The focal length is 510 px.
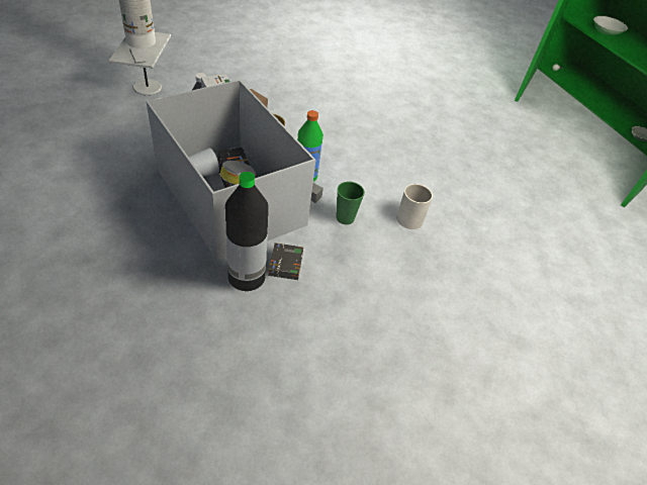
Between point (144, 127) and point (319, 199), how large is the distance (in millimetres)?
596

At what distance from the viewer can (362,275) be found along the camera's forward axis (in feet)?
4.130

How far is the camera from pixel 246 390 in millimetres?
1024

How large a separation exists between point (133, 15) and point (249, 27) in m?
0.643

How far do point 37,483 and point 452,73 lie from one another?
1.842m

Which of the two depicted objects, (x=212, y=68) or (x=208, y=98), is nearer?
(x=208, y=98)

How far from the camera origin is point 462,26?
2295 mm

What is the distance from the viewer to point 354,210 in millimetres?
1328

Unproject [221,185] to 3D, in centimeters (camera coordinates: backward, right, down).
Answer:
(-141.5, -28.1, -15.8)

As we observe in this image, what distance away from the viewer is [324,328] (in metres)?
1.142

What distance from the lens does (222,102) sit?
4.597 feet

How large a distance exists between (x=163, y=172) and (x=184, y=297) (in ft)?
1.335

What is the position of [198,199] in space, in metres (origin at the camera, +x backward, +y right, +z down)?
(-1.184, -0.289, -0.099)

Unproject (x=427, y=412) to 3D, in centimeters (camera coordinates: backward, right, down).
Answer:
(-103.5, 21.0, 34.5)

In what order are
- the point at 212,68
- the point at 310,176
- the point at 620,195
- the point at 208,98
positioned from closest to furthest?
the point at 310,176, the point at 208,98, the point at 620,195, the point at 212,68

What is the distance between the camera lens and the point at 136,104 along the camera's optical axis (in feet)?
5.343

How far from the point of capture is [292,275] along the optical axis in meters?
1.213

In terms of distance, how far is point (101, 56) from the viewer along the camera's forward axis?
5.897ft

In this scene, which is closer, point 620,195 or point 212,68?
point 620,195

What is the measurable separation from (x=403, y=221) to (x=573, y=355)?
51.8cm

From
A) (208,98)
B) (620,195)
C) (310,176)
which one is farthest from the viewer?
(620,195)

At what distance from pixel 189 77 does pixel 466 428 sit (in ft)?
4.652

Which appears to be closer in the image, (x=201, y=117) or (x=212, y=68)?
(x=201, y=117)
